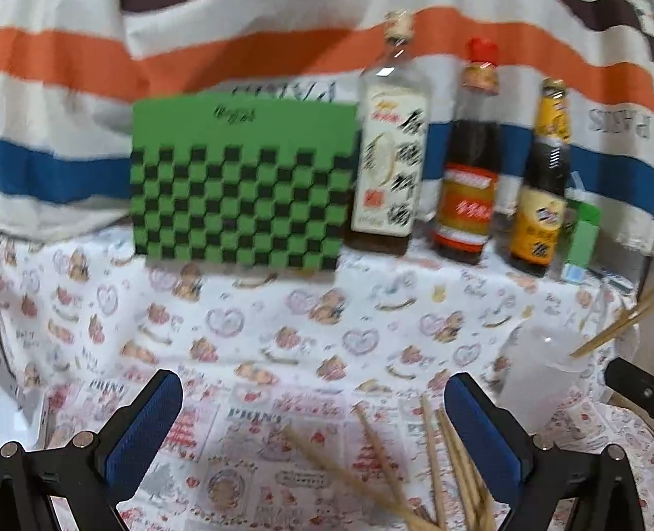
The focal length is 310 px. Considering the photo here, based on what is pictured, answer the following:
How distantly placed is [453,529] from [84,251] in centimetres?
41.6

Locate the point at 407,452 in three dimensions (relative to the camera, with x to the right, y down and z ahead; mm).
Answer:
(76, 169, 241)

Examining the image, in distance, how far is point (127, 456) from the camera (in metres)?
0.059

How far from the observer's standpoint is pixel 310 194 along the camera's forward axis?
0.227 meters

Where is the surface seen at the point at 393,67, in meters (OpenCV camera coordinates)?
(0.065, -0.189, 0.248)

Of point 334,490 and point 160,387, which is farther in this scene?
point 334,490

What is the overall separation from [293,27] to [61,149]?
274 millimetres

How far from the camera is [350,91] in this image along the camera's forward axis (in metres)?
0.329

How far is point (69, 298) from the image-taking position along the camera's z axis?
25.7 centimetres

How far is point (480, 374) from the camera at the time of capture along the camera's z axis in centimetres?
33.7

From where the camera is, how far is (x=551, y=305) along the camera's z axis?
1.011 feet

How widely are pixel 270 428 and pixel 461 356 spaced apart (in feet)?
0.732

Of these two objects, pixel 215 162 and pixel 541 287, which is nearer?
pixel 215 162

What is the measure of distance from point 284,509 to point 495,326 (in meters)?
0.286

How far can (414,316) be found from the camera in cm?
29.8

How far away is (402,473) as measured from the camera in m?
0.217

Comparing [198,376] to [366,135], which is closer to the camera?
[366,135]

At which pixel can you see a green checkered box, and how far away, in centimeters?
(242,182), 21.8 centimeters
